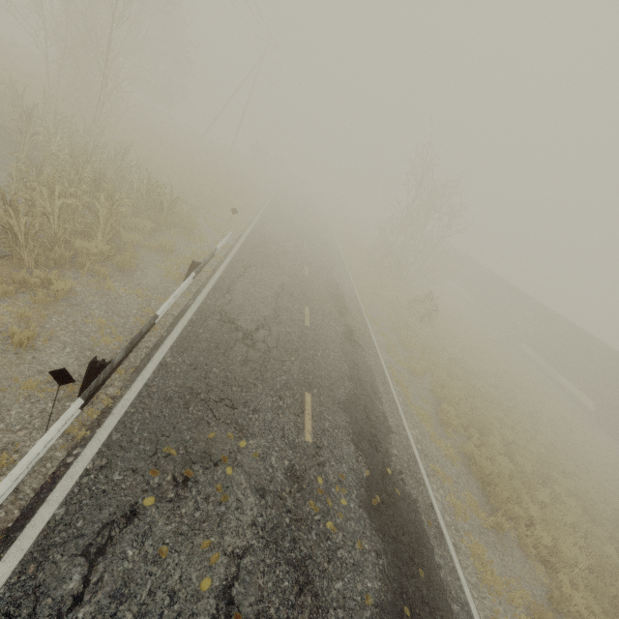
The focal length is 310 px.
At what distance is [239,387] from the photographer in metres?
7.02

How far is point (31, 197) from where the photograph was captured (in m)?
6.91

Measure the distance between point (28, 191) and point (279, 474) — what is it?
9.00 meters

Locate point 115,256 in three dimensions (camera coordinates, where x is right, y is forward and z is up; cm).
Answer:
(-560, 894, 152)

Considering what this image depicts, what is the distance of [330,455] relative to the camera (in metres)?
6.79

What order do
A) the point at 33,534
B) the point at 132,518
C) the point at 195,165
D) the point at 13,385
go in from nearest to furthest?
the point at 33,534 < the point at 132,518 < the point at 13,385 < the point at 195,165

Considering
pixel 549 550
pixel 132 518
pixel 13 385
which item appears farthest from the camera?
pixel 549 550

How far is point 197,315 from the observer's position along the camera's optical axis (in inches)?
334

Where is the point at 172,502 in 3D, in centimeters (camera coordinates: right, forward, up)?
(-198, 449, -280)

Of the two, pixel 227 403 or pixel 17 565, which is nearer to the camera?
pixel 17 565

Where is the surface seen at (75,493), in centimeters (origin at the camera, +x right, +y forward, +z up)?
(-305, 404, -241)

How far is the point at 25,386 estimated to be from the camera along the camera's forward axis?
192 inches

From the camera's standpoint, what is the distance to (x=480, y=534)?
25.3ft

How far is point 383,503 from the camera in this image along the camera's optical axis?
6.52 m

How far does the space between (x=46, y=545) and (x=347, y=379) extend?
754 centimetres

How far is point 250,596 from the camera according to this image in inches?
160

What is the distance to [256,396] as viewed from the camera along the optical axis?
7066 mm

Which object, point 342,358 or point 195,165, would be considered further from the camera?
point 195,165

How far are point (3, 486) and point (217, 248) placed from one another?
8780 mm

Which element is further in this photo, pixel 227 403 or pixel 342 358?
pixel 342 358
